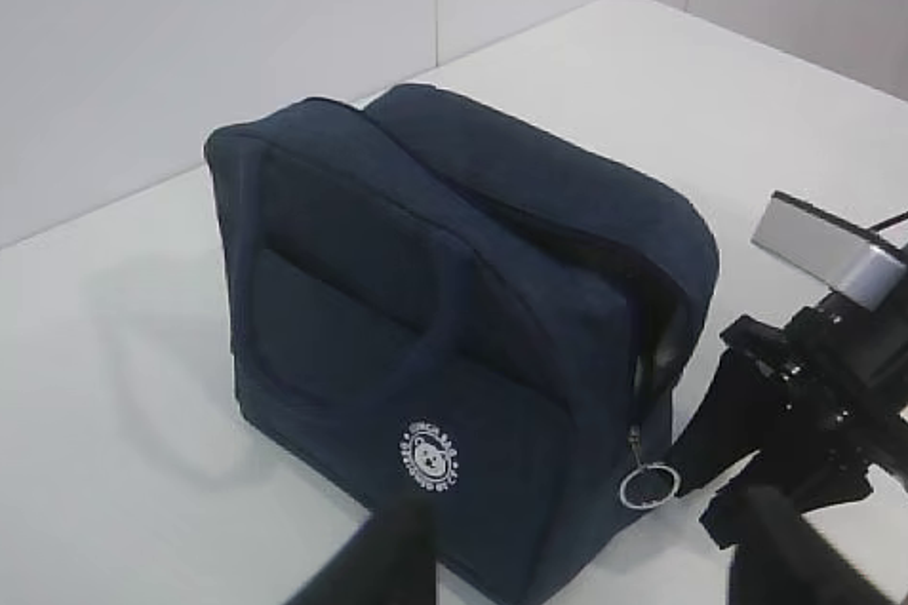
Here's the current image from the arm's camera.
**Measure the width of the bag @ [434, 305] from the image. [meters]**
Approx. 0.235 m

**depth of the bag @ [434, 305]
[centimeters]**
Approx. 38.7 cm

